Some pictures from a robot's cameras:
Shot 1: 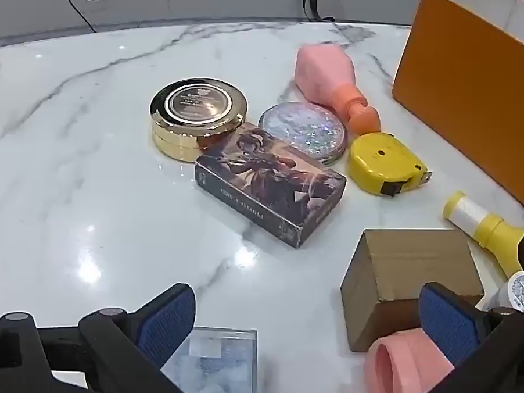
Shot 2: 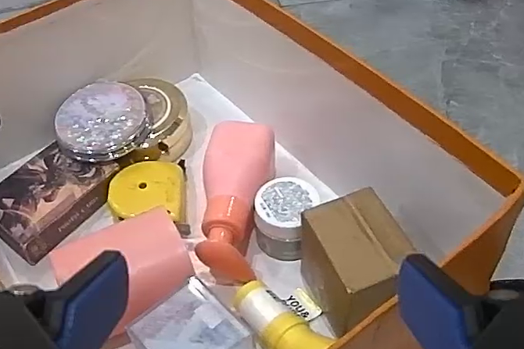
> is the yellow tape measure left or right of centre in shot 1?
right
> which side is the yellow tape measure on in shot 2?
left
